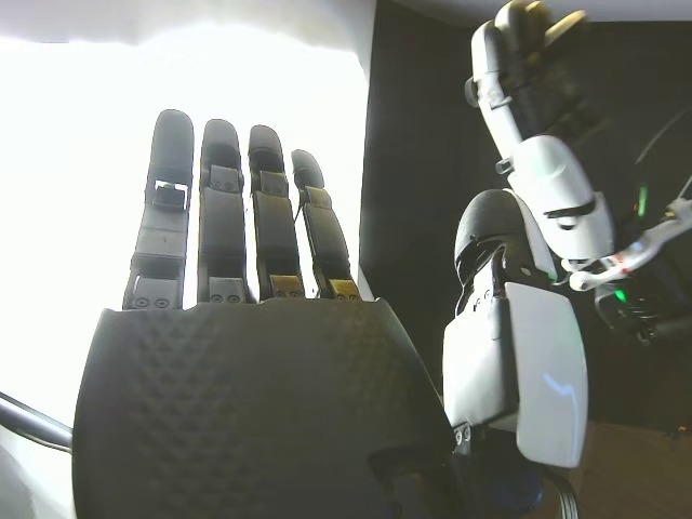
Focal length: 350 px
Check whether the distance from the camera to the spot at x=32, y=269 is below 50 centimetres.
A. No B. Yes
B. Yes

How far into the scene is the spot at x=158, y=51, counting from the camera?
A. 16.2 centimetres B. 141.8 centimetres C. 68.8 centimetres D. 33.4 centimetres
D. 33.4 centimetres

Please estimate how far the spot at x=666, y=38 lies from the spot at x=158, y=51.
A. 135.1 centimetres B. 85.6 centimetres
B. 85.6 centimetres

